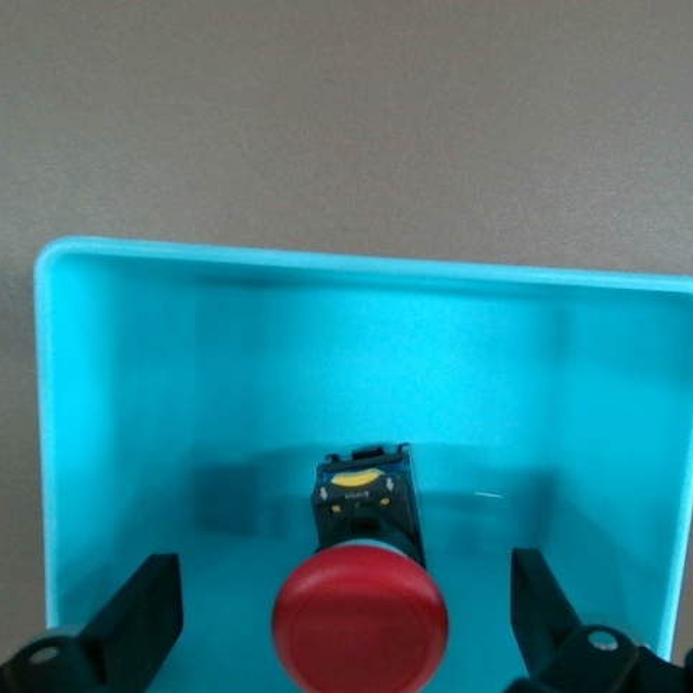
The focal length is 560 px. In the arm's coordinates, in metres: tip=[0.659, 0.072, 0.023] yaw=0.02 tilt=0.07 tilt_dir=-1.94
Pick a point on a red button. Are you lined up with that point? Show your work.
Red button: pixel (361, 625)
Going straight down, the gripper lands at: (349, 564)
Gap right in the image ≈ 0.007 m
Gap up in the image ≈ 0.013 m (measured parallel to the ground, though from here the point appears below the landing spot)
Image right, in the arm's axes = (cos(yaw), sin(yaw)) = (cos(0.02), sin(0.02)) = (1.000, 0.020)
Image up, in the arm's axes = (-sin(yaw), cos(yaw)) = (-0.020, 1.000)
Move = gap right · image right + gap up · image up = 0.007 · (1.000, 0.020) + 0.013 · (-0.020, 1.000) = (0.007, 0.013) m
New position = tip + move = (0.659, 0.072) + (0.007, 0.013) = (0.666, 0.085) m
Length of the move = √(0.007² + 0.013²) = 0.015 m
Lined up (within 0.02 m)? 0.015 < 0.02, so yes
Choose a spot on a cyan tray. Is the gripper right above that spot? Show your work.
Cyan tray: pixel (352, 348)
Going straight down, the gripper lands at: (349, 564)
Gap right in the image ≈ 0.000 m
Gap up in the image ≈ 0.060 m
Image right, in the arm's axes = (cos(yaw), sin(yaw)) = (cos(0.02), sin(0.02)) = (1.000, 0.020)
Image up, in the arm's axes = (-sin(yaw), cos(yaw)) = (-0.020, 1.000)
Move = gap right · image right + gap up · image up = 0.000 · (1.000, 0.020) + 0.060 · (-0.020, 1.000) = (-0.001, 0.060) m
New position = tip + move = (0.659, 0.072) + (-0.001, 0.060) = (0.658, 0.132) m
Length of the move = √((-0.001)² + 0.060²) = 0.060 m
Lined up (within 0.02 m)? 0.060 ≥ 0.02, so no
